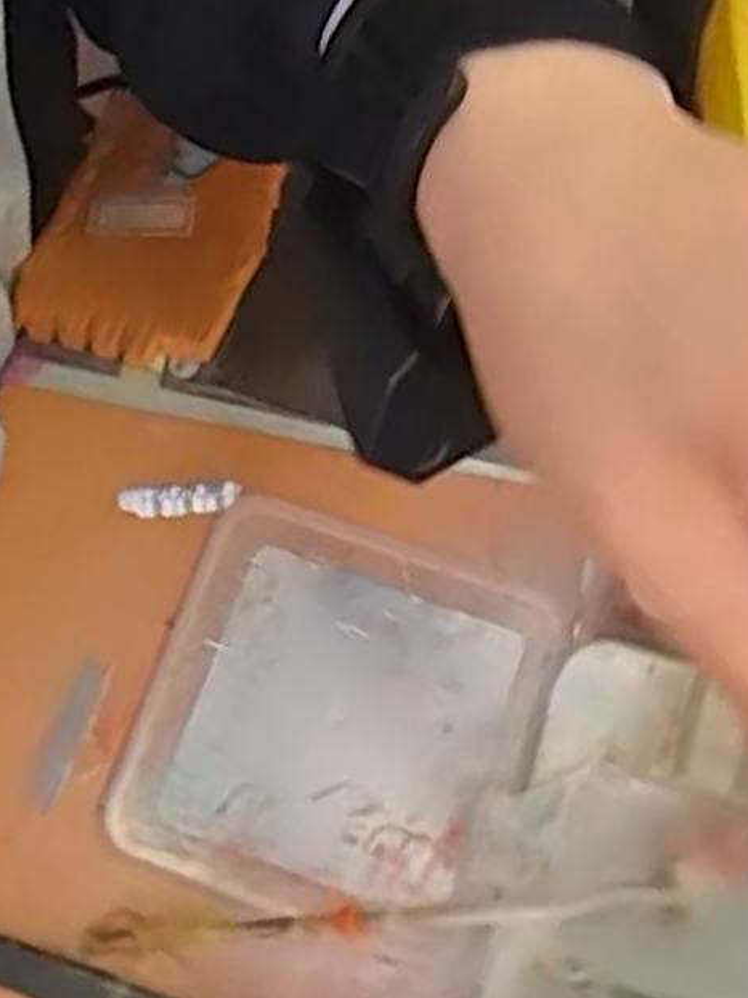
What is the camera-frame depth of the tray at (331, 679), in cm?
35.4
